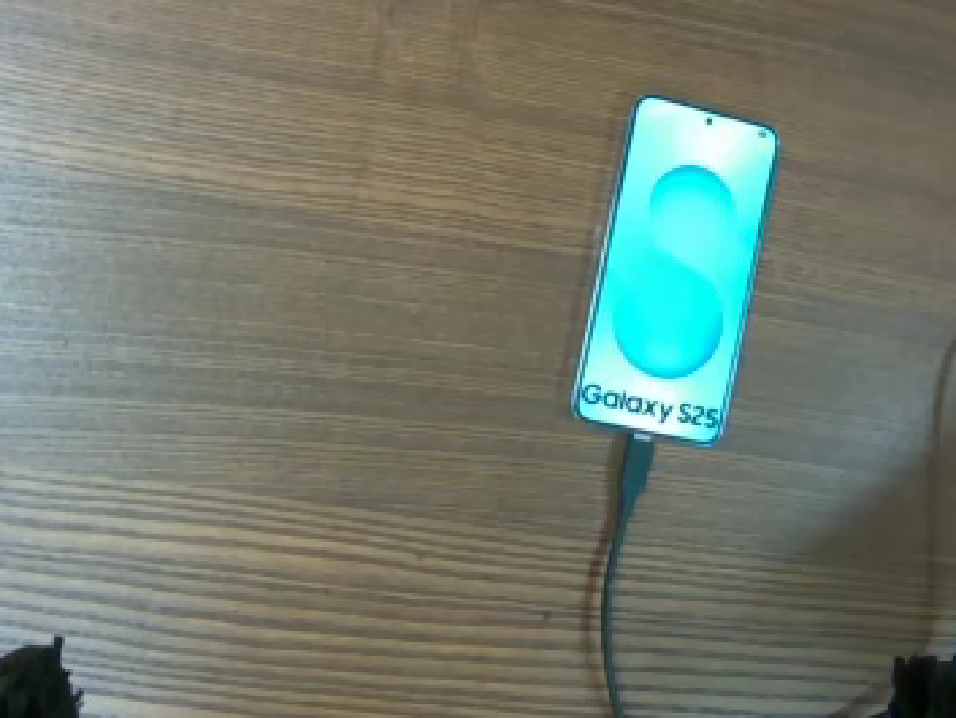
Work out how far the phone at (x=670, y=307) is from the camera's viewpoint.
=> About 39.1 centimetres.
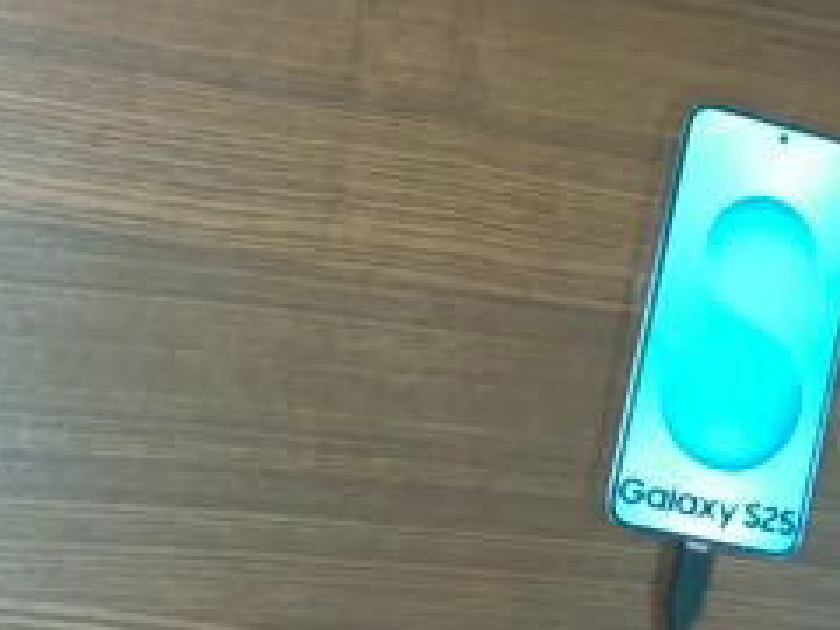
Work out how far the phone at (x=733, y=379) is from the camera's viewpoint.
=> About 39.2 centimetres.
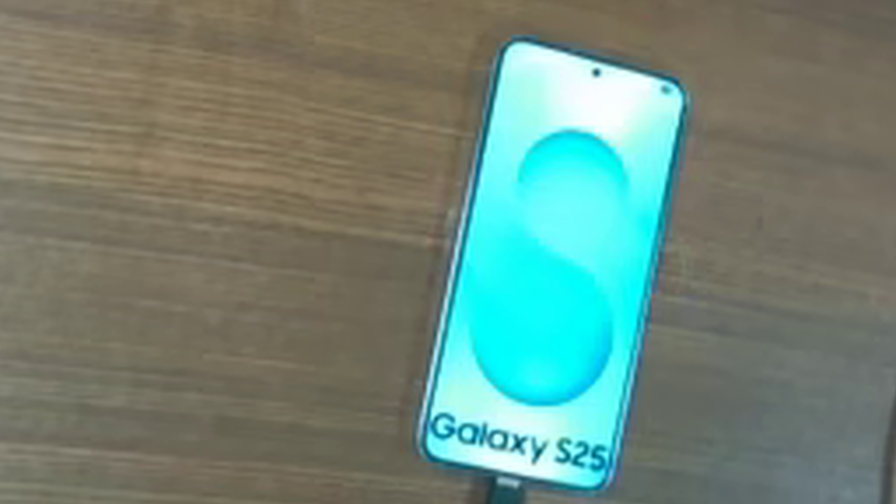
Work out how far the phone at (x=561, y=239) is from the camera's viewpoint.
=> About 38.9 centimetres.
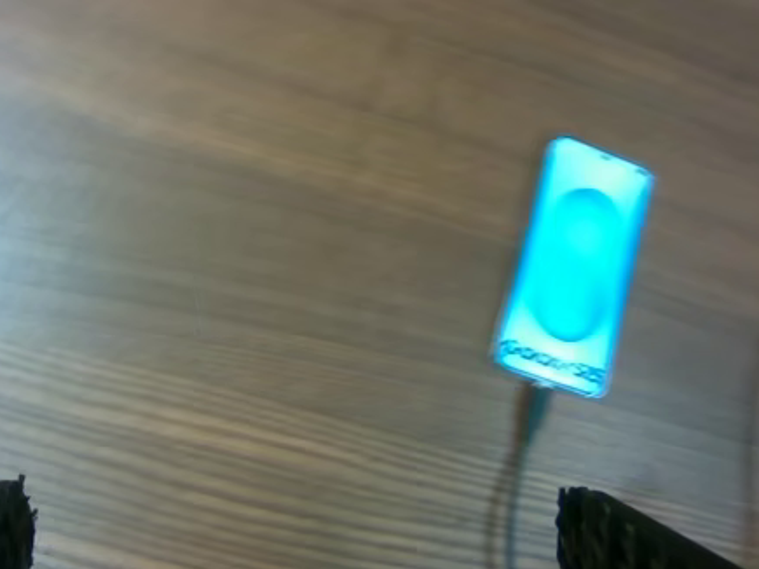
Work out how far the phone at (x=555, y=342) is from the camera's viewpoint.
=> About 33.2 centimetres.
